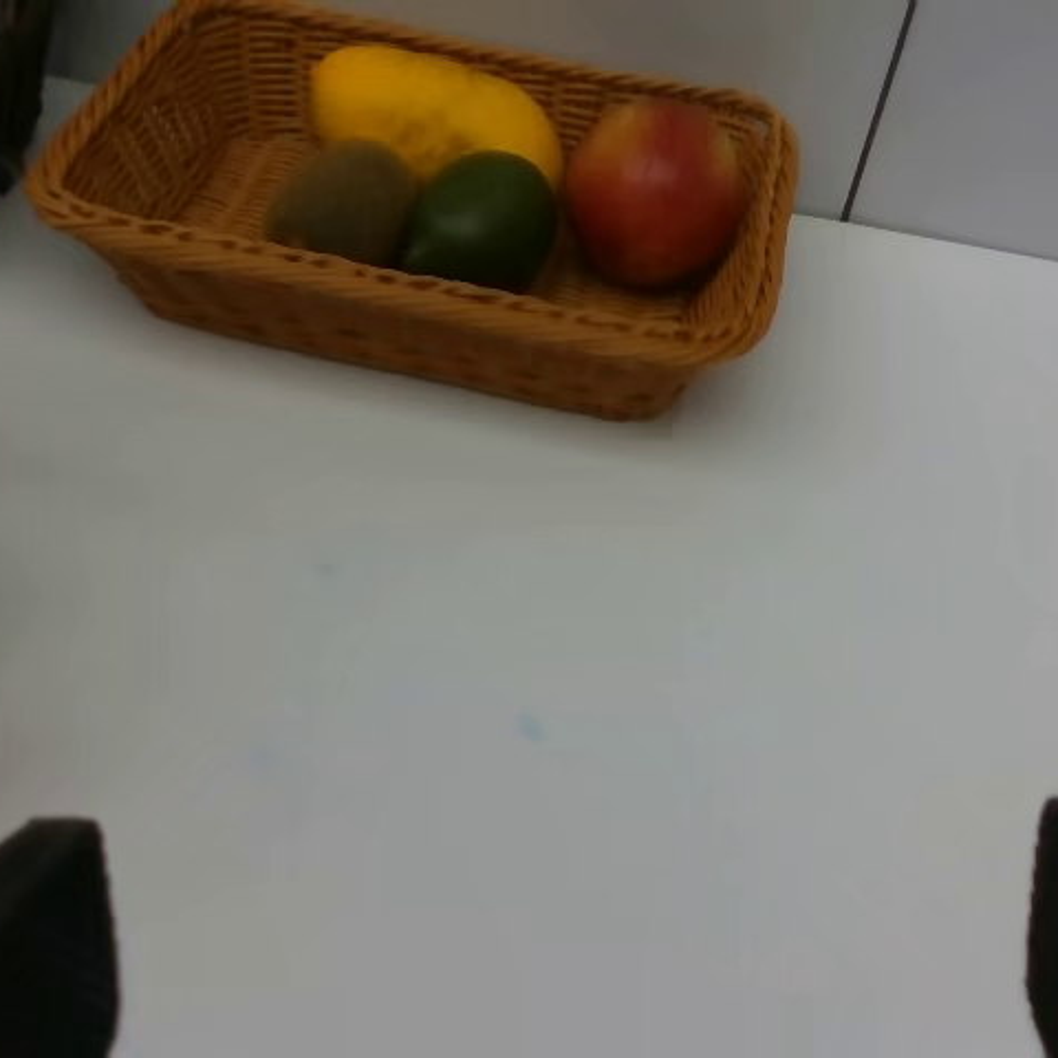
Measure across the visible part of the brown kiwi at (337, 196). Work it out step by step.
True span ~ 5.2 cm
Edge pixels: (288, 181), (406, 217)
Span in pixels = sqrt((406 - 288)**2 + (217 - 181)**2) = 123 px
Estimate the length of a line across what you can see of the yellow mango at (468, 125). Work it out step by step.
True span ~ 11.7 cm
Edge pixels: (311, 94), (558, 143)
Span in pixels = sqrt((558 - 311)**2 + (143 - 94)**2) = 252 px
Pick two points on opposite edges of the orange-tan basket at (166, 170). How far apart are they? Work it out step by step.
True span ~ 30.1 cm
Edge pixels: (62, 130), (781, 277)
Span in pixels = sqrt((781 - 62)**2 + (277 - 130)**2) = 734 px
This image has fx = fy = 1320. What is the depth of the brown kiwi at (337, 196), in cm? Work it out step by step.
Distance = focal length * true span / span in pixels = 1320 * 5.2 / 123 = 55.8 cm
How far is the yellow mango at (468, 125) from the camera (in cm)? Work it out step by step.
Distance = focal length * true span / span in pixels = 1320 * 11.7 / 252 = 61.3 cm
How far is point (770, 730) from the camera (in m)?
0.462
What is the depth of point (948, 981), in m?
0.406
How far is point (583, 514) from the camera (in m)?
0.524
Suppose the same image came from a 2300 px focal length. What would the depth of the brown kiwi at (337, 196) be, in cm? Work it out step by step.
Distance = focal length * true span / span in pixels = 2300 * 5.2 / 123 = 97.2 cm
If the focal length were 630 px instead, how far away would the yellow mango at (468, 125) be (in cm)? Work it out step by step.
Distance = focal length * true span / span in pixels = 630 * 11.7 / 252 = 29.2 cm
